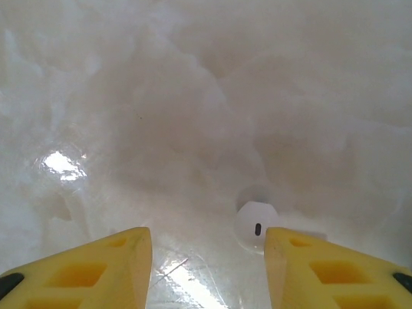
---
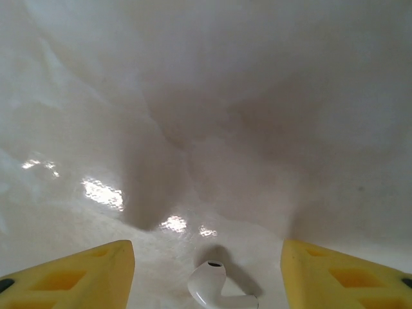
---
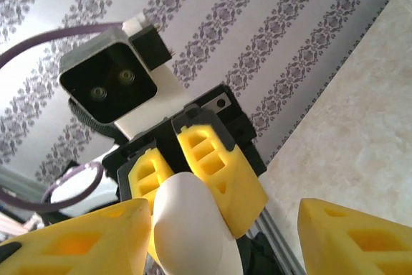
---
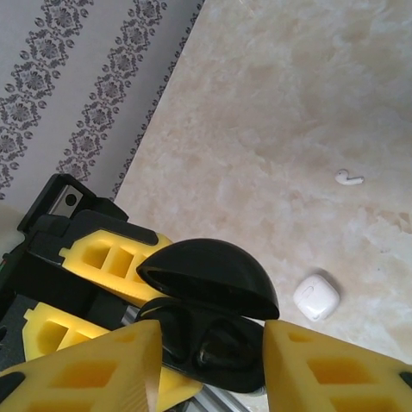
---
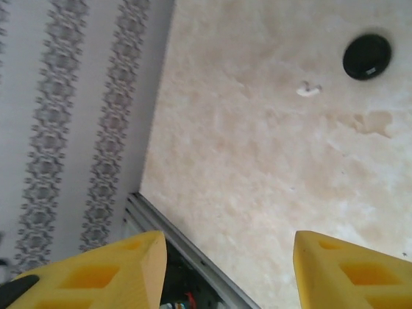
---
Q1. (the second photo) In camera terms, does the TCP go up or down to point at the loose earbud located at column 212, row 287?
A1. down

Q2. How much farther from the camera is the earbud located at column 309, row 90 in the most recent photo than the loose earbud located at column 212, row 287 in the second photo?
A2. 274 mm

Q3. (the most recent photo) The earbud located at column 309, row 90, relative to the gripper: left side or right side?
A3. right

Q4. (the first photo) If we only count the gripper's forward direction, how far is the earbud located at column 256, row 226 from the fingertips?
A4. roughly 10 mm

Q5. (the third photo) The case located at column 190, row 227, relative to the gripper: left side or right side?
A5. left

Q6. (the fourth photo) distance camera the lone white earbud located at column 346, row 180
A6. roughly 408 mm

